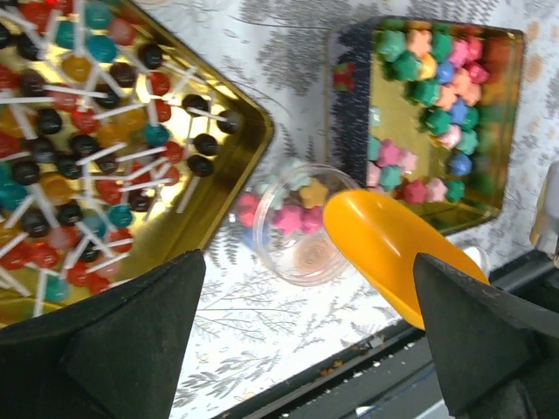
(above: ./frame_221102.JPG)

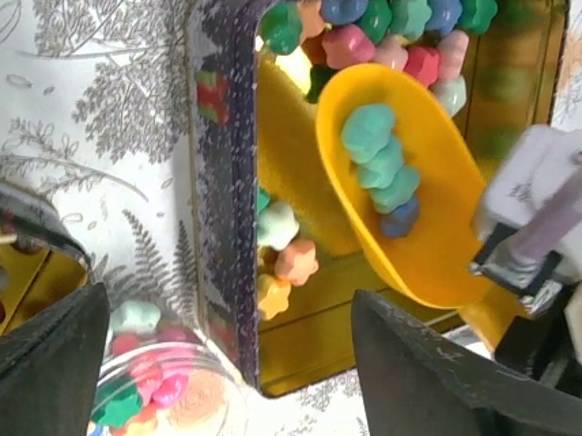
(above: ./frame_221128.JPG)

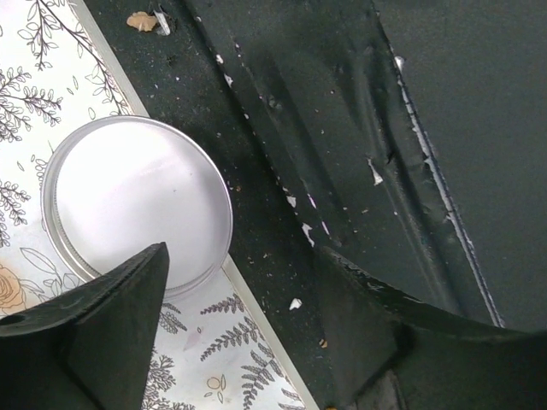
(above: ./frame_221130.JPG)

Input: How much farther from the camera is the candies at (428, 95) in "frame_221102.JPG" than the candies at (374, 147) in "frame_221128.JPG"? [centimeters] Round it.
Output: 8 cm
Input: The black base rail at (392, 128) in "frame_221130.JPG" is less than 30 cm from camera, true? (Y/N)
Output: Y
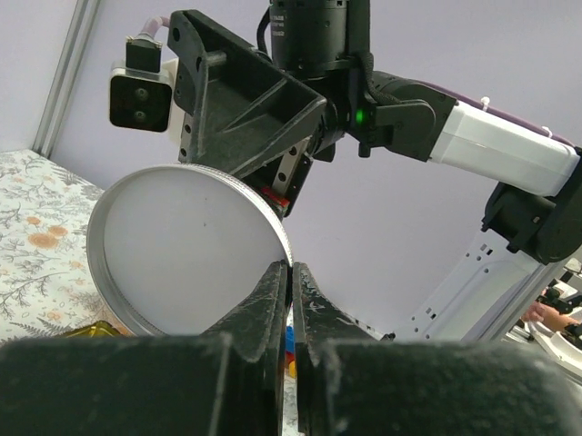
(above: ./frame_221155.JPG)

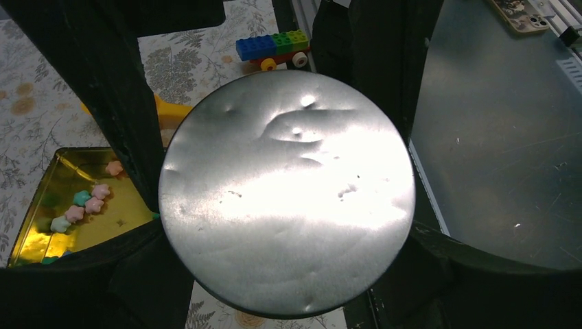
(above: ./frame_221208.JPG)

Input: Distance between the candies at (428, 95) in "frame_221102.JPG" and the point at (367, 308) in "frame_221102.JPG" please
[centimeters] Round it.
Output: about 21 cm
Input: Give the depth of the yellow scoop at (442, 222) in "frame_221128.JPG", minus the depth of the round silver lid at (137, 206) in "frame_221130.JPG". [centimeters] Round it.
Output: 11 cm
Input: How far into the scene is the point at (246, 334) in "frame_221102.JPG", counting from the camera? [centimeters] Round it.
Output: about 32 cm
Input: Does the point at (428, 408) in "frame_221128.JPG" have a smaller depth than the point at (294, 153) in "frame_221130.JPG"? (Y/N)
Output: Y
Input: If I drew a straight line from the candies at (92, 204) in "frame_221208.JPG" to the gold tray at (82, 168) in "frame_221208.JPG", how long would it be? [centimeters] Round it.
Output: about 7 cm
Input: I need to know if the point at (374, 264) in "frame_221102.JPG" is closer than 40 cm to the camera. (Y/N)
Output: Y
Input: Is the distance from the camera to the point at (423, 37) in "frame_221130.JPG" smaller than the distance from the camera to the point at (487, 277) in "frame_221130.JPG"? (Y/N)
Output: Y
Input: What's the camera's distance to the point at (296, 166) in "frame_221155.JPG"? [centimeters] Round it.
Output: about 24 cm
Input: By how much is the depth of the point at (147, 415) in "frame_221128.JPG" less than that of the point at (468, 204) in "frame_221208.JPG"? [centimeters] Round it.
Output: 16 cm
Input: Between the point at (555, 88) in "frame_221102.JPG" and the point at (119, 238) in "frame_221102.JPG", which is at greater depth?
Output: the point at (555, 88) in "frame_221102.JPG"
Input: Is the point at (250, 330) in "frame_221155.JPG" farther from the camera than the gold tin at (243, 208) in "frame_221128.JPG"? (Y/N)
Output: N
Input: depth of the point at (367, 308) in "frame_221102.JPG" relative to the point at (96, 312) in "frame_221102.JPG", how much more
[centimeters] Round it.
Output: about 29 cm
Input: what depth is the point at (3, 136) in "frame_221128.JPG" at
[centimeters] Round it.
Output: about 21 cm
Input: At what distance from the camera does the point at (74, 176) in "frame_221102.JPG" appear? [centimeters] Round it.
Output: about 22 cm
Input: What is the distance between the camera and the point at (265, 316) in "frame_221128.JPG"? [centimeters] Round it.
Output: about 29 cm
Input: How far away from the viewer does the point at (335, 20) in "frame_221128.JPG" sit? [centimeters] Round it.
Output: about 25 cm
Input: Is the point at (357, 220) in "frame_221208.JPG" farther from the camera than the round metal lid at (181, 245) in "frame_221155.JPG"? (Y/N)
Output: N
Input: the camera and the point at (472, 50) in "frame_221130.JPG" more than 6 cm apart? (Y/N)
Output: Y
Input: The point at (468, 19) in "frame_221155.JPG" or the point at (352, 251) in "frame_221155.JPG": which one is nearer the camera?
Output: the point at (468, 19) in "frame_221155.JPG"
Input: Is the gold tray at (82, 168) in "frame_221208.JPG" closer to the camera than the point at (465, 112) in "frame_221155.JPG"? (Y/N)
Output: N
